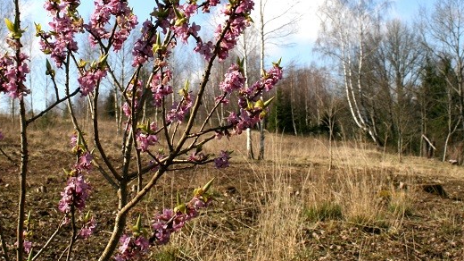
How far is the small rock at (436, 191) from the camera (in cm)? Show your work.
Endpoints: (421, 186), (447, 194)
Physical size ≈ 36.9 cm
Size in pixels = √((447 − 421)² + (194 − 186)²) = 27 px
Focal length ≈ 510 px
Depth = focal length × physical size ÷ size in pixels = 510 × 36.9 ÷ 27 = 697.0 cm
